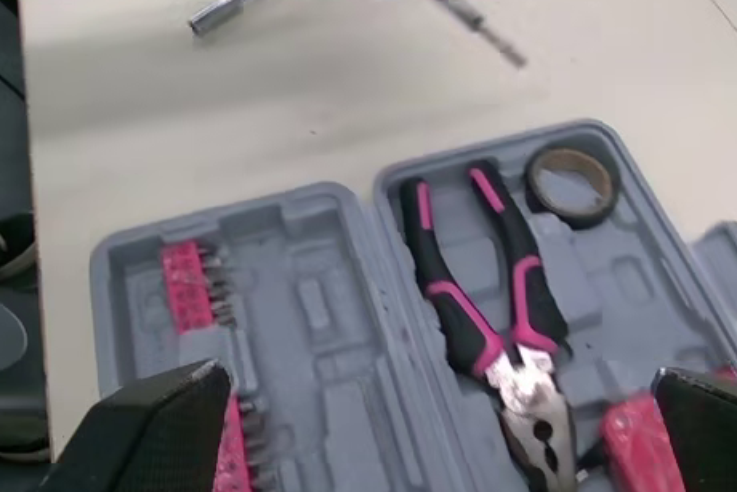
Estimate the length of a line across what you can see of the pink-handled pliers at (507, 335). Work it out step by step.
Actual span ~ 4.8 cm
Endpoints: (448, 358), (561, 315)
Span in pixels = sqrt((561 - 448)**2 + (358 - 315)**2) = 121 px
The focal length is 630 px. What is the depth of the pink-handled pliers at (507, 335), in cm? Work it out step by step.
Distance from the camera = focal length * actual span / span in pixels = 630 * 4.8 / 121 = 25.0 cm
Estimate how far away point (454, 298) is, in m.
0.25
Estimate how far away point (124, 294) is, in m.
0.27
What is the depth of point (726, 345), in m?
0.24
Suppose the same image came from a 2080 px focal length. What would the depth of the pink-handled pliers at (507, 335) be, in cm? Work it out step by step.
Distance from the camera = focal length * actual span / span in pixels = 2080 * 4.8 / 121 = 82.5 cm
